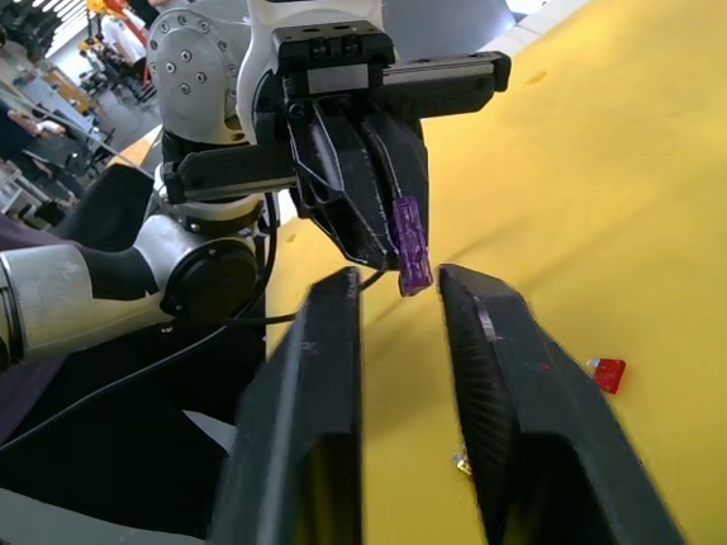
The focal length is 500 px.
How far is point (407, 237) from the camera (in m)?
0.10
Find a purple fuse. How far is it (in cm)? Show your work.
Position in the image: (412, 246)
Opposite edges: (405, 195), (417, 293)
Apparent size = sqrt((417 - 405)**2 + (293 - 195)**2) = 99 px
Physical size ~ 2.1 cm
Distance = focal length * physical size / apparent size = 500 * 2.1 / 99 = 10.6 cm
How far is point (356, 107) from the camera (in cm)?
15.9
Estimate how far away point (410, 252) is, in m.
0.10
